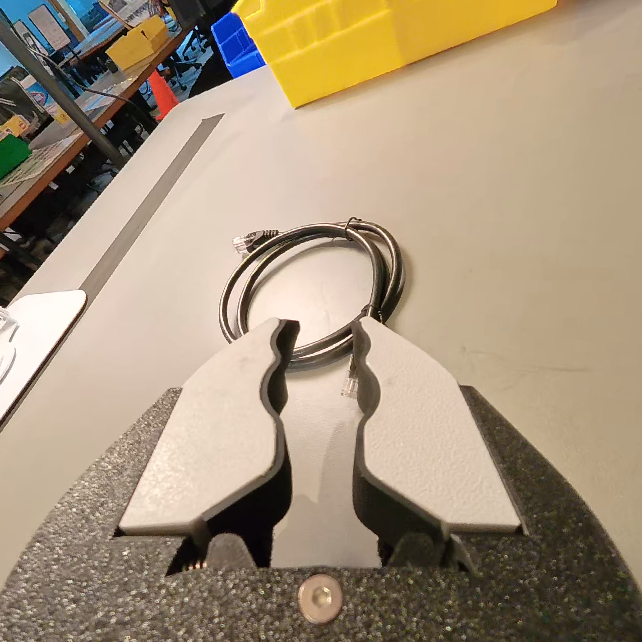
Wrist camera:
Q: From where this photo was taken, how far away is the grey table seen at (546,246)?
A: Roughly 19 cm.
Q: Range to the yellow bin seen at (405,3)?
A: Roughly 35 cm.
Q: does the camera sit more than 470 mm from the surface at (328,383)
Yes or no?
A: No.
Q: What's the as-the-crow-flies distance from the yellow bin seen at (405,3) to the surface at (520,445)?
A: Roughly 41 cm.
